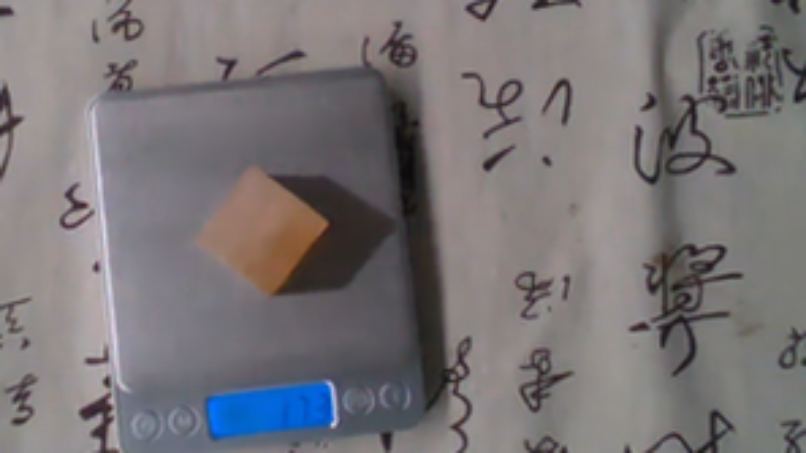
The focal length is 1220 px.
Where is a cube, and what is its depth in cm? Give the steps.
Pixel: (267, 231)
Edges: (224, 203), (303, 261)
Apparent size = √((303 − 224)² + (261 − 203)²) = 98 px
Real size ≈ 3.2 cm
Depth = focal length × real size / apparent size = 1220 × 3.2 / 98 = 39.8 cm
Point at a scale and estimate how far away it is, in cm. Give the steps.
Pixel: (153, 191)
Edges: (240, 79), (278, 440)
Apparent size = √((278 − 240)² + (440 − 79)²) = 363 px
Real size ≈ 12.3 cm
Depth = focal length × real size / apparent size = 1220 × 12.3 / 363 = 41.3 cm
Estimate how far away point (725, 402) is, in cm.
42.5
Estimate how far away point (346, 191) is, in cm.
41.7
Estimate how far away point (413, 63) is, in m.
0.432
